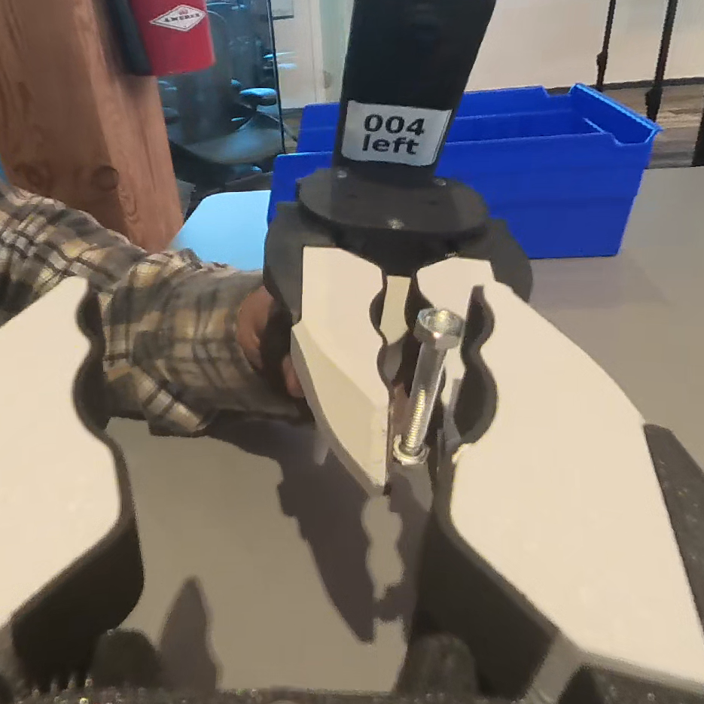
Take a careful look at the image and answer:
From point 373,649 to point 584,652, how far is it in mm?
188

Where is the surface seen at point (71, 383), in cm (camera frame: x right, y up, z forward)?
(-4.4, -0.5, 8.9)

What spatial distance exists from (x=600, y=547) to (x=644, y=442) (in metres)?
0.02

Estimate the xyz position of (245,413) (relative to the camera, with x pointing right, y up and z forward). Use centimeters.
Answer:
(-6.4, -3.5, 34.9)

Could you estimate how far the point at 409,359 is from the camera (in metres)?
0.20

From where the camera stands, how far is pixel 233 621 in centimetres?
24.2

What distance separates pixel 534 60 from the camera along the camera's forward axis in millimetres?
4591

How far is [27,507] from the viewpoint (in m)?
0.07

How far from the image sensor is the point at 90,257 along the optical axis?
1.239 feet

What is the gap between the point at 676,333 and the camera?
16.24 inches

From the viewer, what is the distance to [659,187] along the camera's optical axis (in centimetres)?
64.7

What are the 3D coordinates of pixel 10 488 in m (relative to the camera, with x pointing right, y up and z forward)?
(-0.043, -0.017, 0.072)

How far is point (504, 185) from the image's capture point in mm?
473

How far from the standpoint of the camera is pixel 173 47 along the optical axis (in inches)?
27.38
